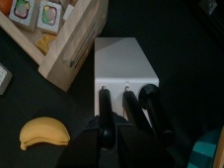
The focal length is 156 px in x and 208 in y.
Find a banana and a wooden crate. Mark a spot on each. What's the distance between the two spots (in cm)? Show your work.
Banana: pixel (47, 132), depth ≈ 26.5 cm
Wooden crate: pixel (63, 45), depth ≈ 17.0 cm
Offset across the image ≈ 9.7 cm
Depth offset = 26.5 − 17.0 = 9.5 cm
Total distance = √(offset across the image² + depth offset²) = √(9.7² + 9.5²) = 13.6 cm
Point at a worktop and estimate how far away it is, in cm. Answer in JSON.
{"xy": [11, 116], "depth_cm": 29.1}
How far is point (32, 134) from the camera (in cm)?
26.4
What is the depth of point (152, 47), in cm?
29.0
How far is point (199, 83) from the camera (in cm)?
28.3
